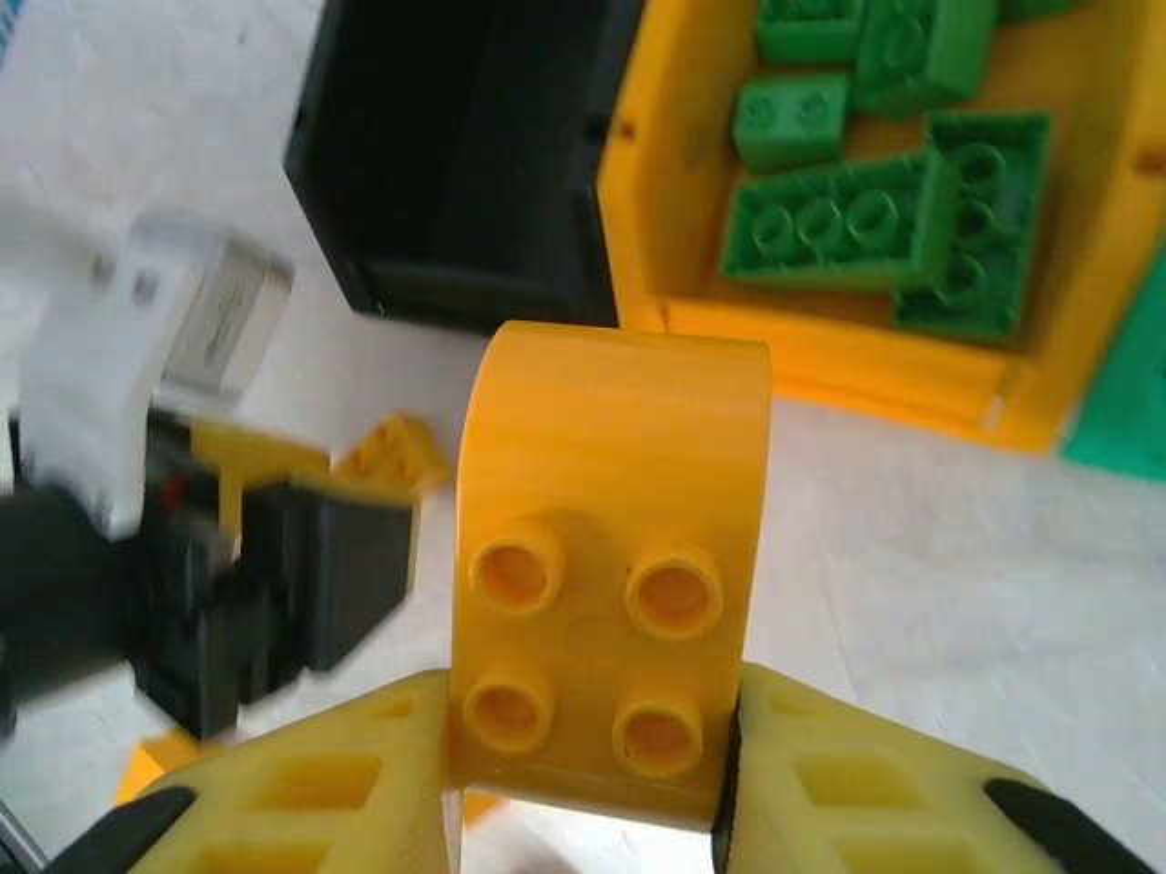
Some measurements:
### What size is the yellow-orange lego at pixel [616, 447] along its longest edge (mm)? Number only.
54

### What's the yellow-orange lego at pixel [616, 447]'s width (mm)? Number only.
31

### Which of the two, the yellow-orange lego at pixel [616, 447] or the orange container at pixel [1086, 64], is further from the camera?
orange container

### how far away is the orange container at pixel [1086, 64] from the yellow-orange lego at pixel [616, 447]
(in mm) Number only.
228

